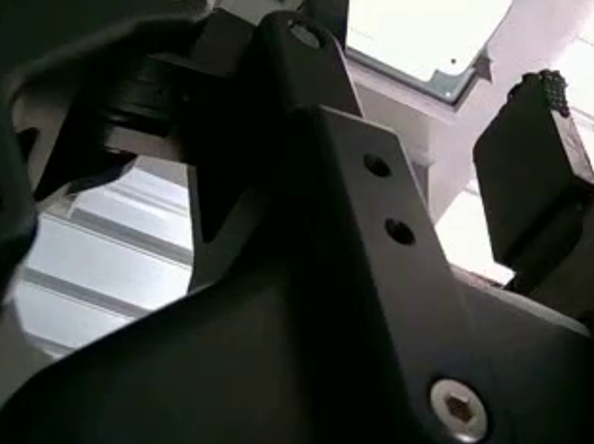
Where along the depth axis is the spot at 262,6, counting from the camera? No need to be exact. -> 5 in.
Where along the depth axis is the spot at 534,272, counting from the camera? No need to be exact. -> 5 in.
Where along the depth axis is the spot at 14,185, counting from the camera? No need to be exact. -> 3 in.
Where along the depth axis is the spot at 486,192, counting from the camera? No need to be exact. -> 6 in.
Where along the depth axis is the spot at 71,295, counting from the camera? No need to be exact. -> 12 in.
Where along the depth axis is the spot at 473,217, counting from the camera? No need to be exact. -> 10 in.
